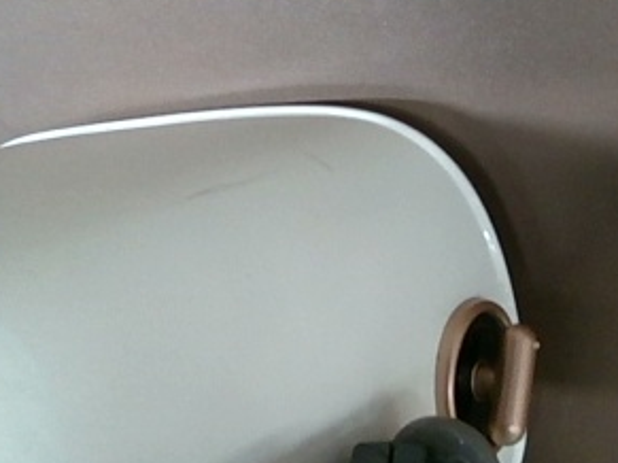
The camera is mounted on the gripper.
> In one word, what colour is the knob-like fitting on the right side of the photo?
Copper
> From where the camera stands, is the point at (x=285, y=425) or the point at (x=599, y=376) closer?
point at (x=285, y=425)
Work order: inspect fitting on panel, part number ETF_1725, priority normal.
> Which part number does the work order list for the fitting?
The work order lists part number ETF_1725.
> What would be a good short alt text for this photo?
Copper-coloured knob on a pale, round-cornered panel
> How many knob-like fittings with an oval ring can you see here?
There is one knob-like fitting with an oval ring.
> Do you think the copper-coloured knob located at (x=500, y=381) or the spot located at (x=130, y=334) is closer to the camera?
spot located at (x=130, y=334)
